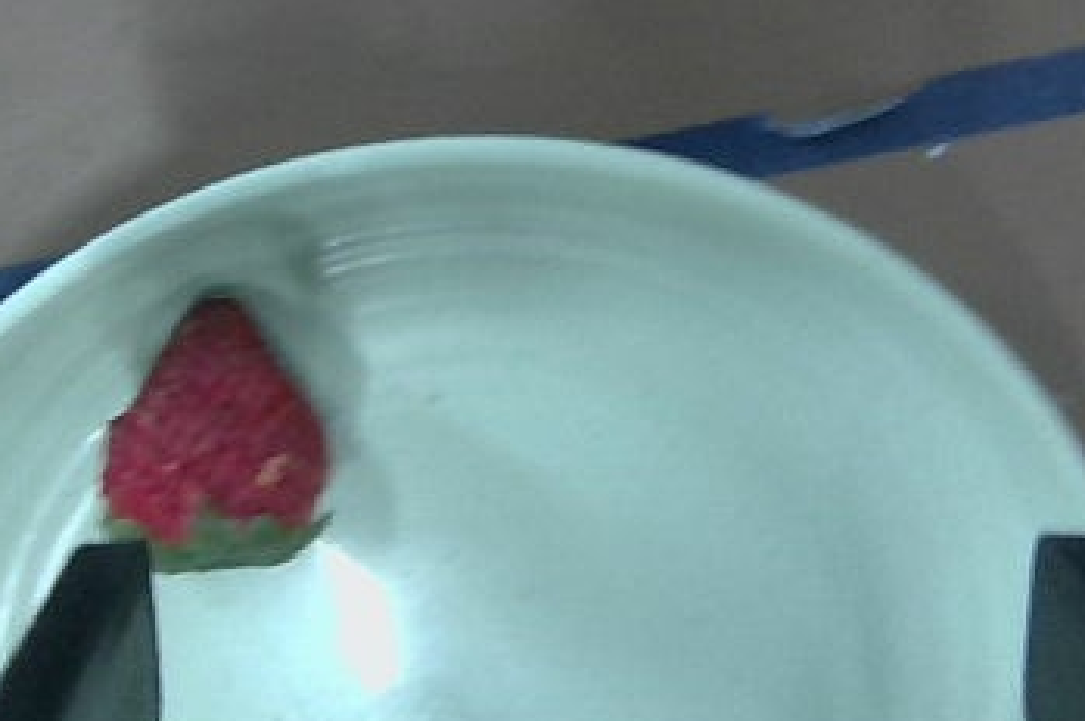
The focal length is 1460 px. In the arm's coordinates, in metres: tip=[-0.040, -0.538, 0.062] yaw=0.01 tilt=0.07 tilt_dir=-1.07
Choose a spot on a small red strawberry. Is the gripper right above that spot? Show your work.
Small red strawberry: at (216, 470)
Where the gripper would land: (560, 388)
Error right in the image ~ -0.046 m
Error up in the image ~ -0.003 m
Image right, in the arm's axes = (cos(yaw), sin(yaw)) = (cos(0.01), sin(0.01)) = (1.000, 0.010)
Image up, in the arm's axes = (-sin(yaw), cos(yaw)) = (-0.010, 1.000)
Move = error right * image right + error up * image up = -0.046 * (1.000, 0.010) + (-0.003) * (-0.010, 1.000) = (-0.046, -0.003) m
New position = tip + move = (-0.040, -0.538) + (-0.046, -0.003) = (-0.086, -0.541) m
Distance to move = sqrt((-0.046)**2 + (-0.003)**2) = 0.046 m
Lined up (within 0.02 m)? 0.046 >= 0.02, so no
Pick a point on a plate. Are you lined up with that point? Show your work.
Plate: at (635, 669)
Where the gripper would land: (560, 388)
Error right in the image ~ 0.012 m
Error up in the image ~ -0.048 m
Image right, in the arm's axes = (cos(yaw), sin(yaw)) = (cos(0.01), sin(0.01)) = (1.000, 0.010)
Image up, in the arm's axes = (-sin(yaw), cos(yaw)) = (-0.010, 1.000)
Move = error right * image right + error up * image up = 0.012 * (1.000, 0.010) + (-0.048) * (-0.010, 1.000) = (0.012, -0.048) m
New position = tip + move = (-0.040, -0.538) + (0.012, -0.048) = (-0.028, -0.586) m
Distance to move = sqrt(0.012**2 + (-0.048)**2) = 0.049 m
Lined up (within 0.02 m)? 0.049 >= 0.02, so no
